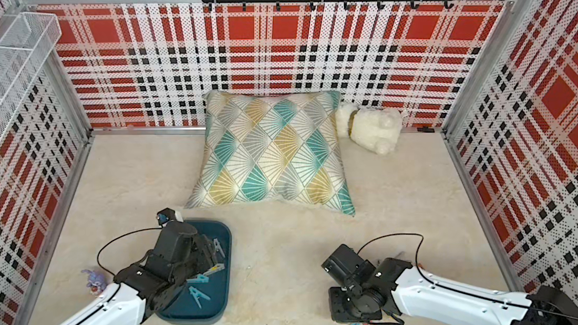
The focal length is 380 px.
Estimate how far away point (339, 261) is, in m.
0.69
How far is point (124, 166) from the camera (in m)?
1.16
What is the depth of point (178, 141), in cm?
121.1
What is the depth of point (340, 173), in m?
0.98
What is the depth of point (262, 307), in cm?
87.6
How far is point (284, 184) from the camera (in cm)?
93.8
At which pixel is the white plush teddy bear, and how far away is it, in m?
(368, 131), 1.129 m
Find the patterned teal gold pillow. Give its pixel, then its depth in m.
(259, 149), 0.964 m
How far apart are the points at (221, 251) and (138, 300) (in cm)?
39.1
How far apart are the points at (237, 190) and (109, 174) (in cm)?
44.0
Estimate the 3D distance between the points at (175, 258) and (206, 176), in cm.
33.5
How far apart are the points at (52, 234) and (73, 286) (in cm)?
21.5
